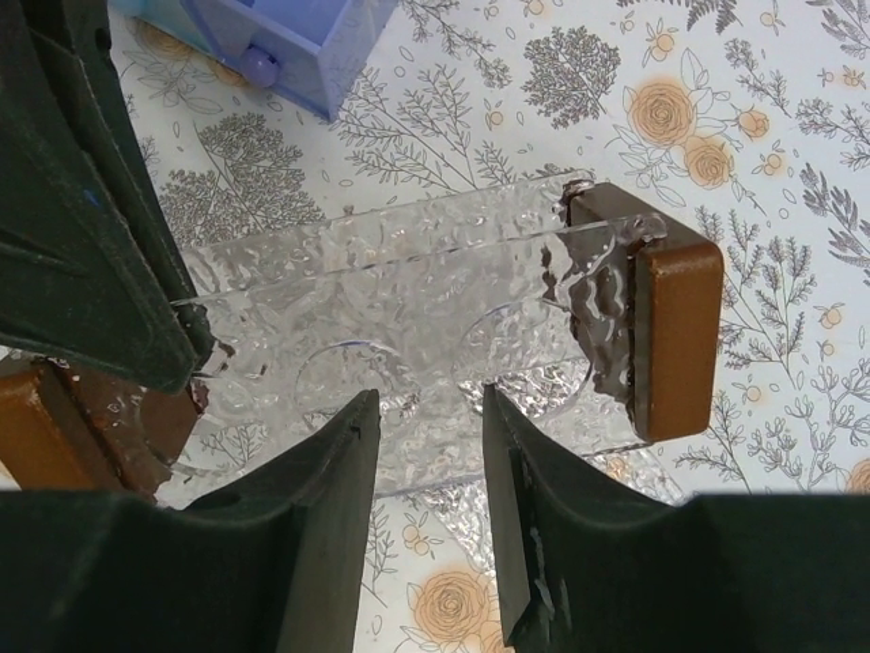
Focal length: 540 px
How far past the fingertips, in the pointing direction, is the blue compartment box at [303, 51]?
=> 16.3 centimetres.
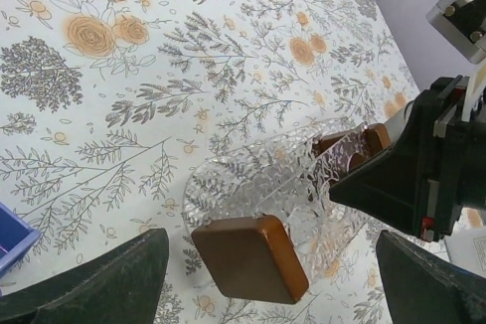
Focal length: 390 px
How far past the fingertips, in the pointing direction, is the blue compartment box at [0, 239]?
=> 5.3 centimetres.
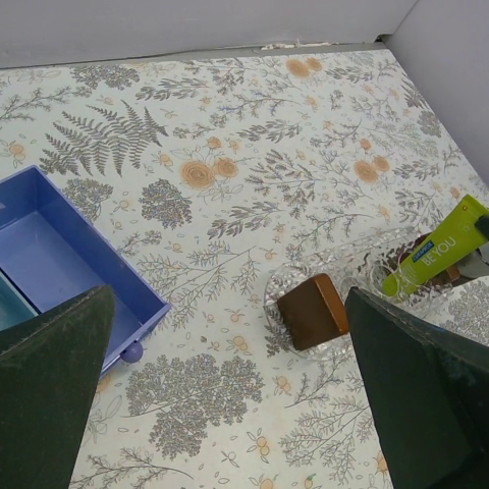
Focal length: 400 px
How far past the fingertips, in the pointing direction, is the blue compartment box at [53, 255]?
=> 15.0 centimetres.
